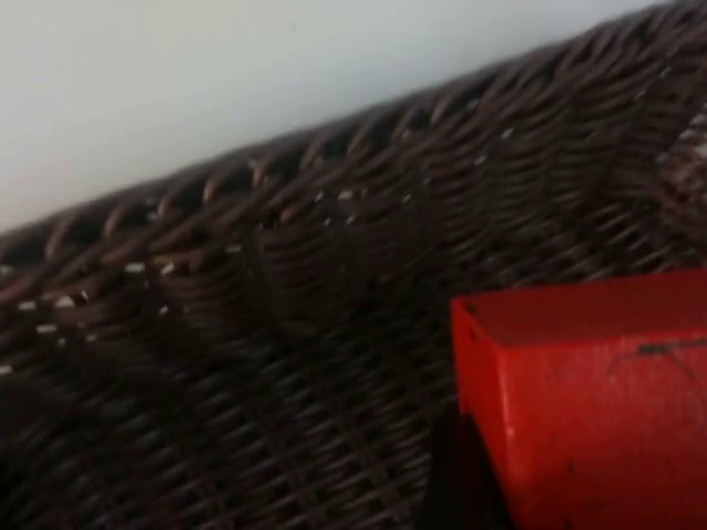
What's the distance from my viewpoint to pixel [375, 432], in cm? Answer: 19.2 cm
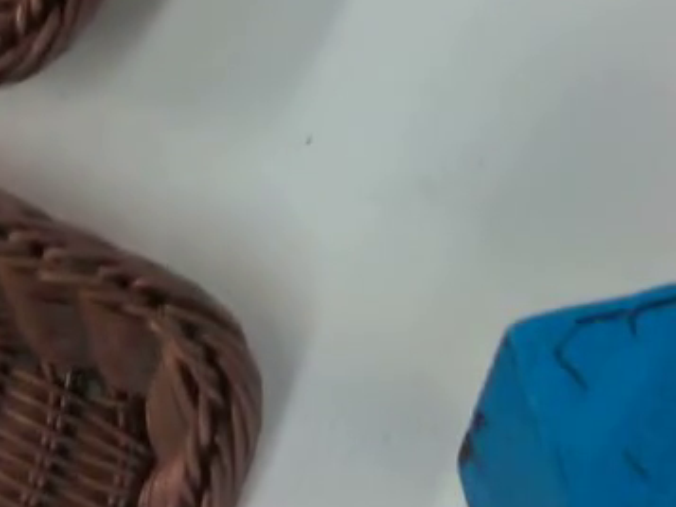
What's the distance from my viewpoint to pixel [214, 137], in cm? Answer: 36.3 cm
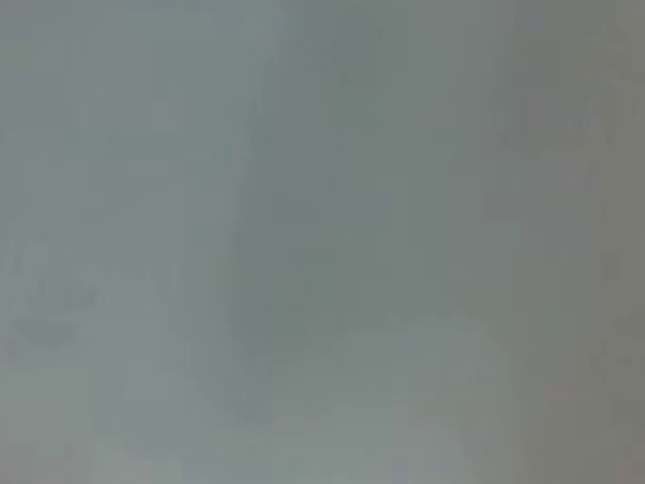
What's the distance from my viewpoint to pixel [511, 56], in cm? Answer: 34.5 cm
